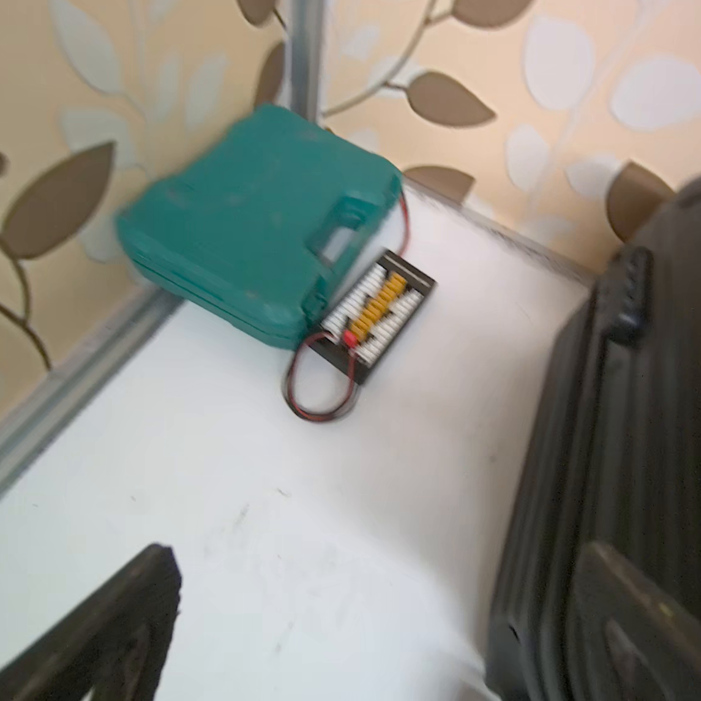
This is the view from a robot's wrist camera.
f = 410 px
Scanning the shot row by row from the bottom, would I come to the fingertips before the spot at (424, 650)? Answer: No
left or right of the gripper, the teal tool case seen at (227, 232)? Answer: Left
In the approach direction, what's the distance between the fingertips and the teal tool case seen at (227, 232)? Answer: 299 millimetres
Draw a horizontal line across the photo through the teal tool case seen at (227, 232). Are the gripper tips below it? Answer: Yes
